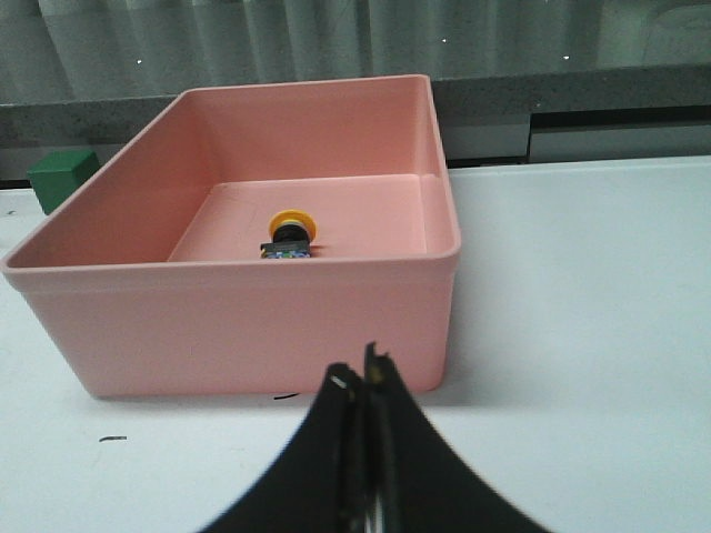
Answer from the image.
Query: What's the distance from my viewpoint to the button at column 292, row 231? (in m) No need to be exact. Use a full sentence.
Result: From the lens, the button at column 292, row 231 is about 0.42 metres away.
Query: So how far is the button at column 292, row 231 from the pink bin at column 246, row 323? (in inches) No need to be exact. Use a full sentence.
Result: The Euclidean distance from the button at column 292, row 231 to the pink bin at column 246, row 323 measures 6 inches.
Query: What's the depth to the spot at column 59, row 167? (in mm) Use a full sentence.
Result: Looking through the camera, the spot at column 59, row 167 is about 541 millimetres away.
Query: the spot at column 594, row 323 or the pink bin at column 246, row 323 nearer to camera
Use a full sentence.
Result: Comparing how far the spot at column 594, row 323 and the pink bin at column 246, row 323 are from the camera, the nearer is the pink bin at column 246, row 323.
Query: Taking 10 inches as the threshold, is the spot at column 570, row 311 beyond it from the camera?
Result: Yes
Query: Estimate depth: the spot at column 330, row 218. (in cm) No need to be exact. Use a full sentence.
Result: The distance from the camera to the spot at column 330, row 218 is 51 centimetres.
